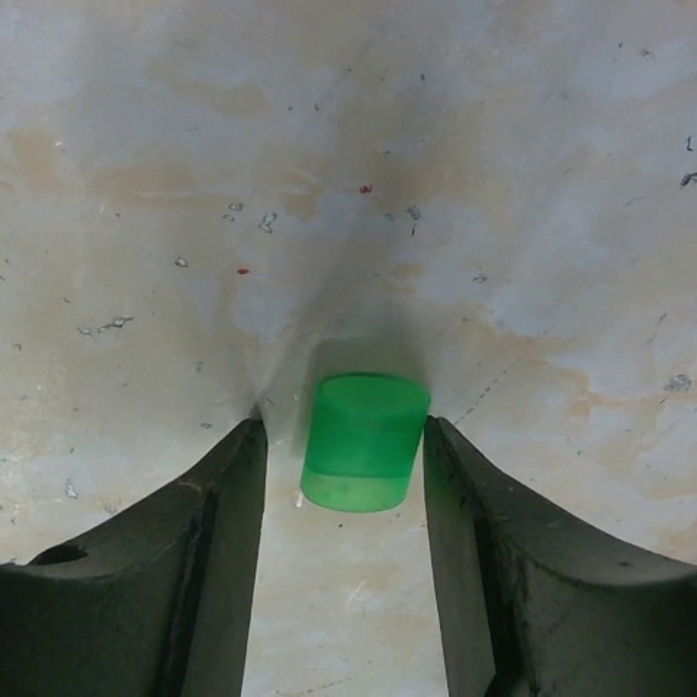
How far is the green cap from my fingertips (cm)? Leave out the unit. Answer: 1.1
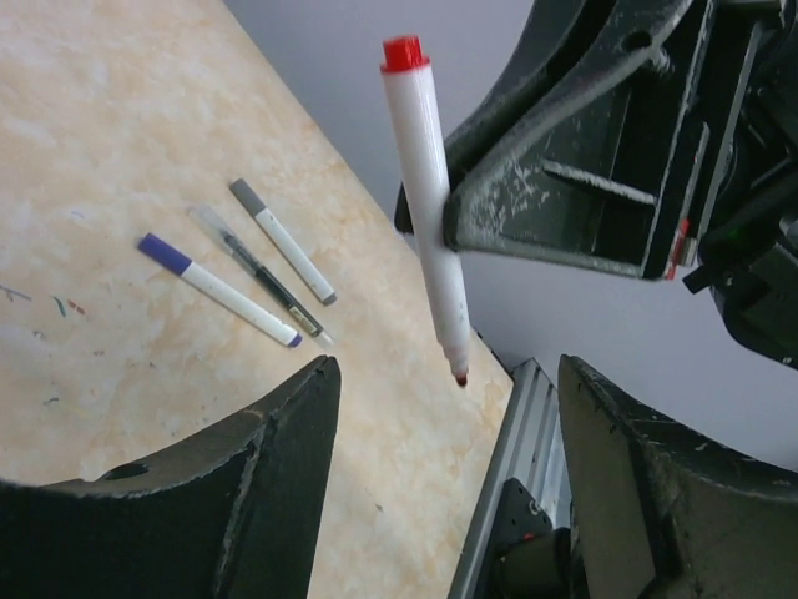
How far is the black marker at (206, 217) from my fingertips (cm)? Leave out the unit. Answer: 30.6
